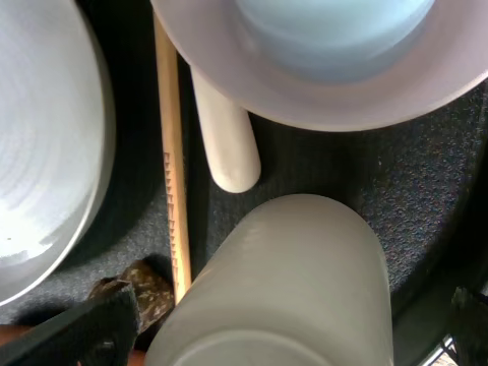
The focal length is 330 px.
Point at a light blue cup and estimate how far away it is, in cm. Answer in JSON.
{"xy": [334, 40], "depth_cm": 13.5}
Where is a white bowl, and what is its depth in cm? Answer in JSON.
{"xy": [475, 29], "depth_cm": 10.4}
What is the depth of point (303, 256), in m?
0.089
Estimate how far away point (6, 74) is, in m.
0.158
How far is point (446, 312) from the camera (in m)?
0.136
